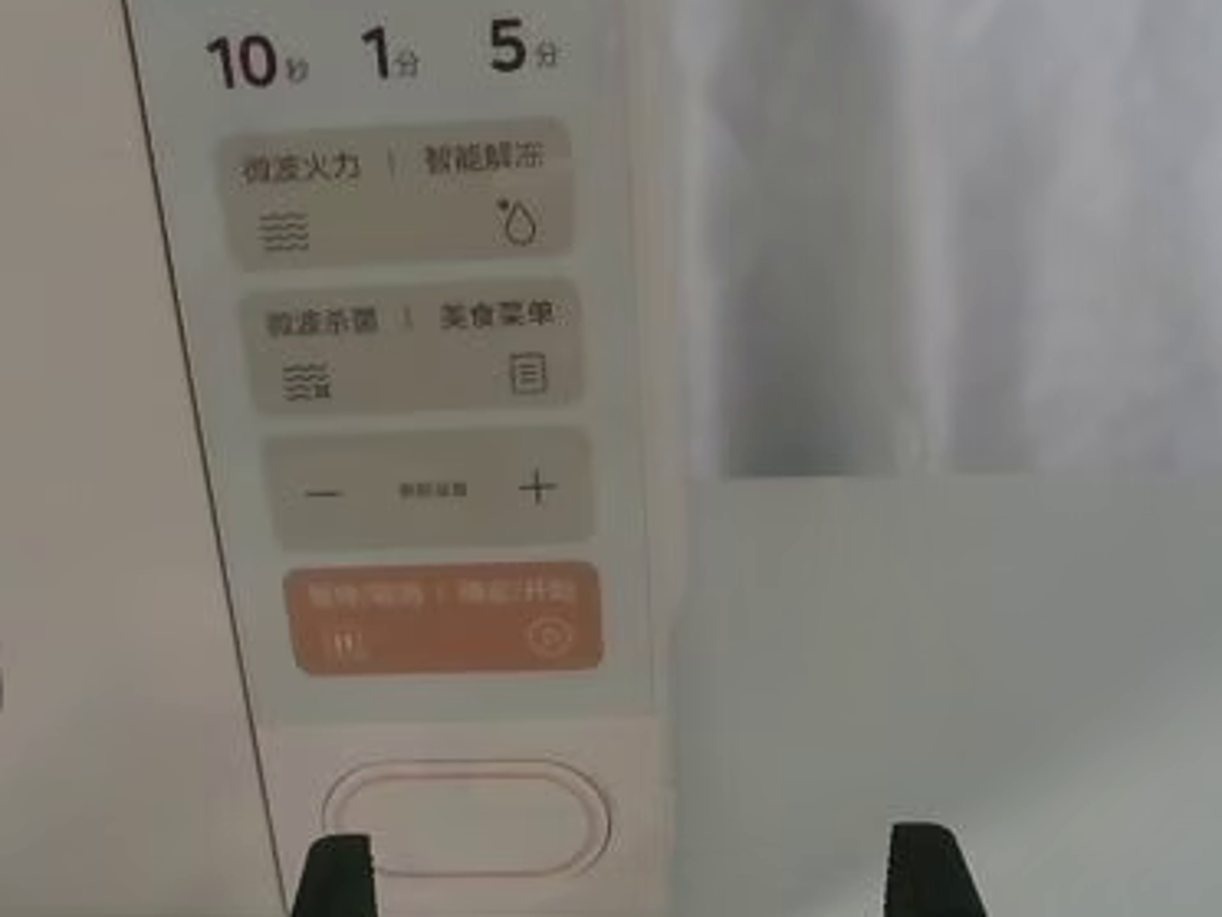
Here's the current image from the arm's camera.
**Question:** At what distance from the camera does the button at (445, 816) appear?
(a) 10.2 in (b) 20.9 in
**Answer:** a

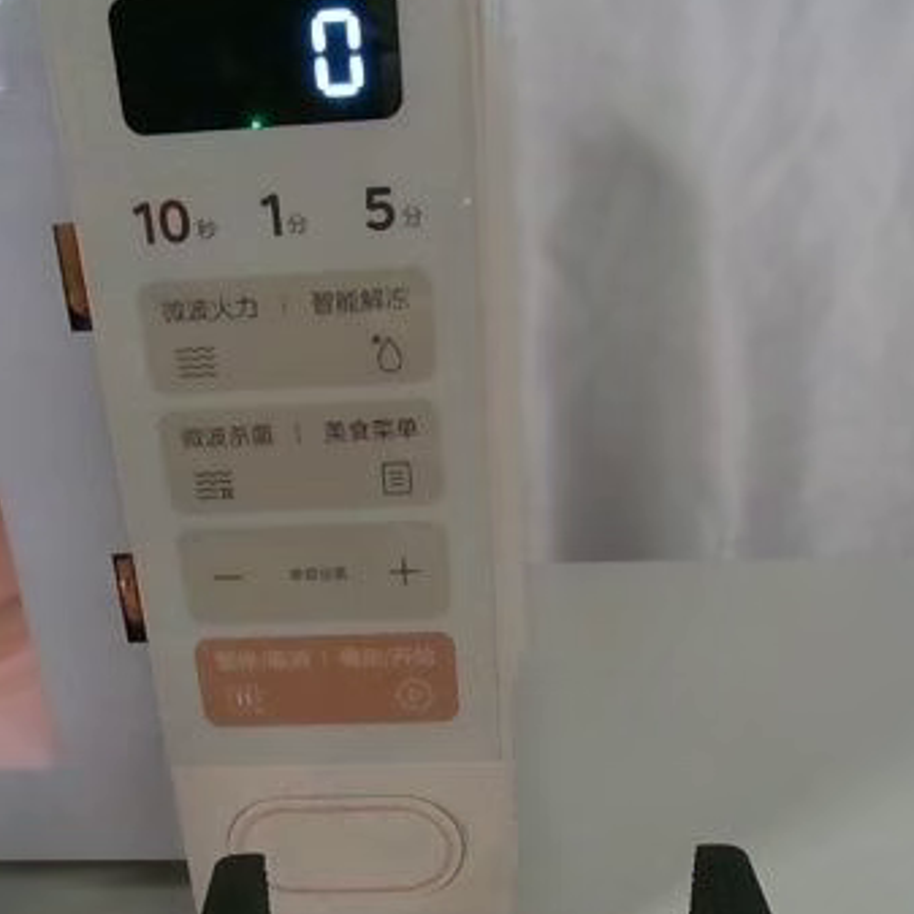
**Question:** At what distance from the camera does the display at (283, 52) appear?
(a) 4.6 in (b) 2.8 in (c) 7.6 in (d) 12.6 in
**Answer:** c

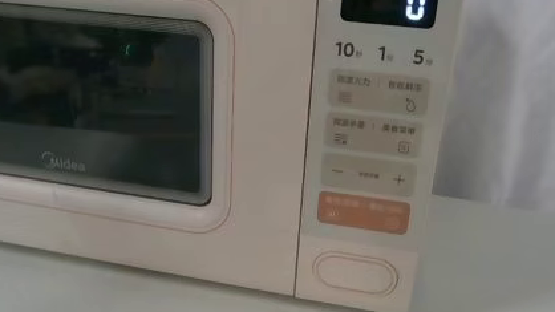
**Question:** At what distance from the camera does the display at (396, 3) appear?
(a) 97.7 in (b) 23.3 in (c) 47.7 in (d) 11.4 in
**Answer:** d

